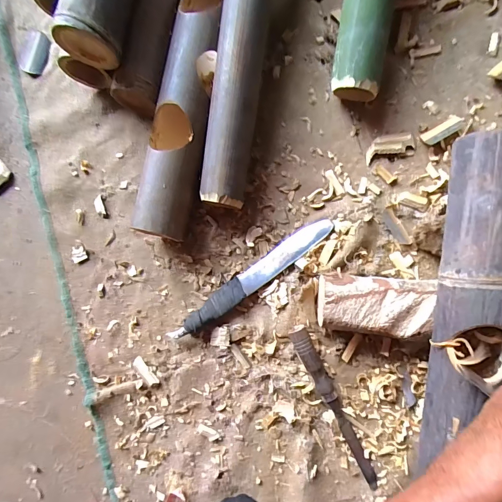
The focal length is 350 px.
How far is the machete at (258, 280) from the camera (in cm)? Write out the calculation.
Edges: (172, 337), (331, 220)
Actual size ≈ 28.5 cm
Apparent size = sqrt((331 - 172)^2 + (337 - 220)^2) = 197 px
Distance = focal length * actual size / apparent size = 350 * 28.5 / 197 = 50.6 cm
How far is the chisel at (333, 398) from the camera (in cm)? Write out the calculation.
Edges: (295, 328), (376, 489)
Actual size ≈ 25.1 cm
Apparent size = sqrt((376 - 295)^2 + (489 - 328)^2) = 180 px
Distance = focal length * actual size / apparent size = 350 * 25.1 / 180 = 48.8 cm
